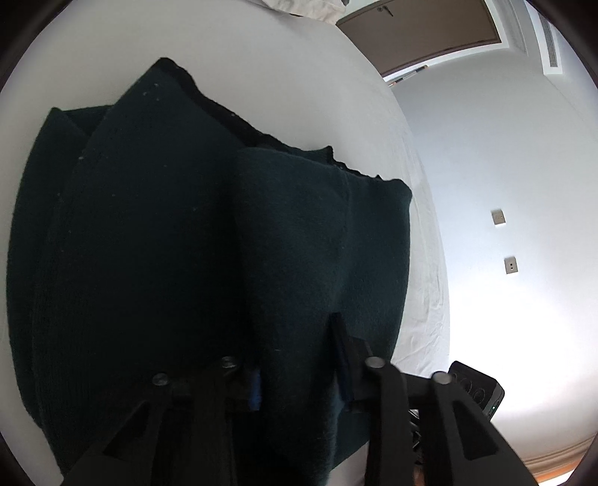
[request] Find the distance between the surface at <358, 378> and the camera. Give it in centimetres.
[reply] Roughly 7.1 centimetres.
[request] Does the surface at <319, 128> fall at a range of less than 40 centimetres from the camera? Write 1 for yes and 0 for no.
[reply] 1
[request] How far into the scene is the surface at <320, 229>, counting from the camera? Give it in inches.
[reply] Roughly 5.2 inches from the viewpoint.
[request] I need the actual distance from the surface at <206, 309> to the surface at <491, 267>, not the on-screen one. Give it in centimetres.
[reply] 153.4 centimetres
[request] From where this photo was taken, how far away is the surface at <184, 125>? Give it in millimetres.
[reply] Looks like 103 millimetres.
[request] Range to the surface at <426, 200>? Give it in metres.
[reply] 0.624 metres from the camera.
